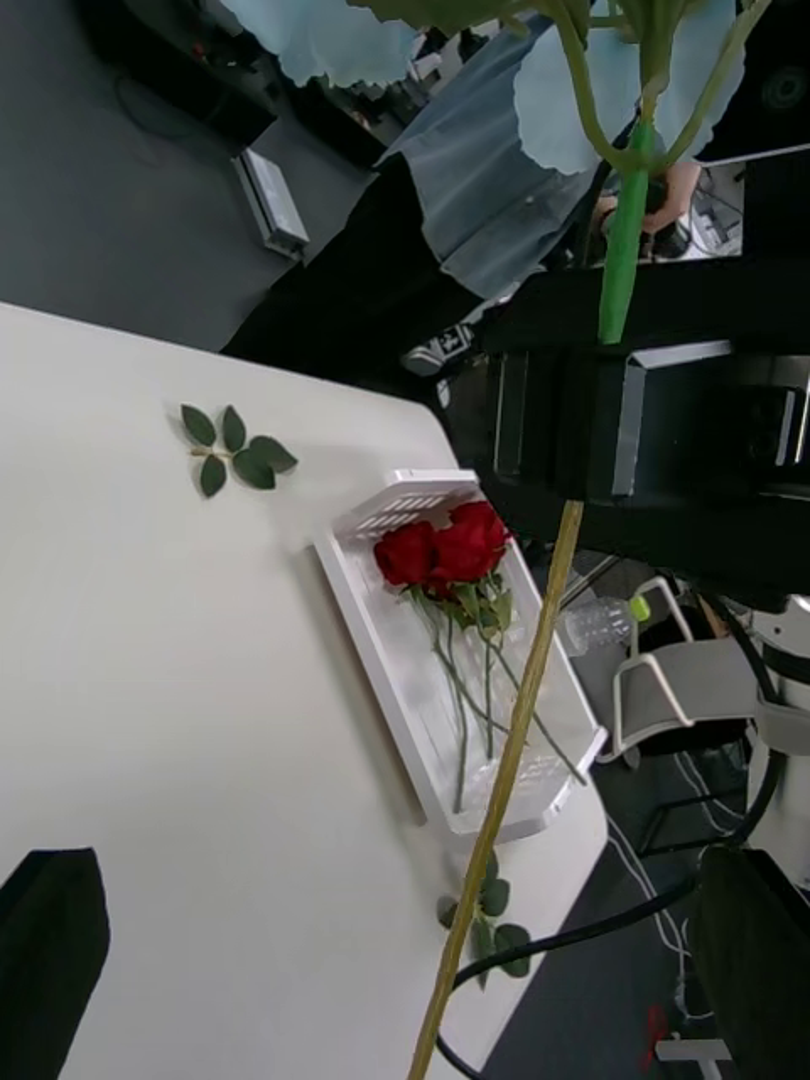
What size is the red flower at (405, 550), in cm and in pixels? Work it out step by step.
Physical size ≈ 6.6 cm
Endpoints: (405, 525), (405, 584)
Size in the image = 584 - 525 = 59 px
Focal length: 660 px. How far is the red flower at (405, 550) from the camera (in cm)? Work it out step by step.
Depth = focal length · physical size / size in the image = 660 · 6.6 / 59 = 73.8 cm
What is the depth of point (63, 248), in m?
1.604
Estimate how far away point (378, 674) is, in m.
0.639
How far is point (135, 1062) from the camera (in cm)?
36.9
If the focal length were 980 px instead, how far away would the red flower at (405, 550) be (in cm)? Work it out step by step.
Depth = focal length · physical size / size in the image = 980 · 6.6 / 59 = 109.6 cm
